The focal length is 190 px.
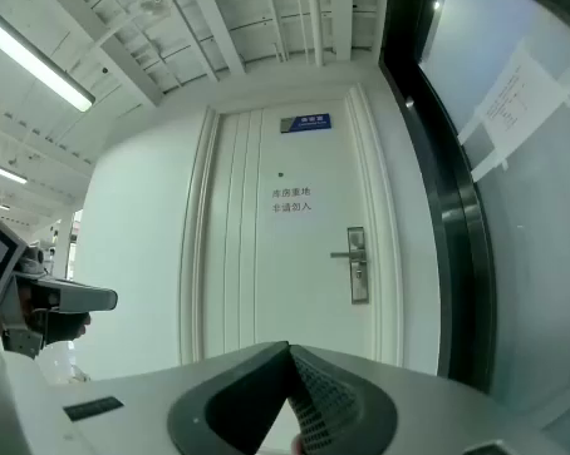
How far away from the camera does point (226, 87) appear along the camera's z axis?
4.197 feet

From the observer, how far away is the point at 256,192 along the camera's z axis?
0.972 meters

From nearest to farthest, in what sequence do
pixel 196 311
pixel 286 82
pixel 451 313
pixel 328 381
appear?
pixel 328 381 < pixel 451 313 < pixel 196 311 < pixel 286 82

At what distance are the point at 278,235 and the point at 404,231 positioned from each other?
0.577 meters

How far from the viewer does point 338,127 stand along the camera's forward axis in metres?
1.009

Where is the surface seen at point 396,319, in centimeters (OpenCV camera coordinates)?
(44.4, 35.9, 62.8)

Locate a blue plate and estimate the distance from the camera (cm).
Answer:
[305, 123], 105.5 cm

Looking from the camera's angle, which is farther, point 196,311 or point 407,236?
point 196,311

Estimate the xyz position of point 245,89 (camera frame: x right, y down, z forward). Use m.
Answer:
(-0.289, -0.998, 1.222)

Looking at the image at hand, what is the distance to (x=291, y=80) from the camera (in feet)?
3.841

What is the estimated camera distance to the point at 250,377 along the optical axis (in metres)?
0.063

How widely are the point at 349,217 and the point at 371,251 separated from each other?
7.26 inches

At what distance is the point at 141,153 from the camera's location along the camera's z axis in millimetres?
1244

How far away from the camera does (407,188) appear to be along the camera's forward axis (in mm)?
803

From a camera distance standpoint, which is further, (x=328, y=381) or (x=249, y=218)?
(x=249, y=218)

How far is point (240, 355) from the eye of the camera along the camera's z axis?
0.258 feet

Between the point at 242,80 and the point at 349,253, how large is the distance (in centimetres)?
146.0

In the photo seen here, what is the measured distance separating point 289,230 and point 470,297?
2.779ft
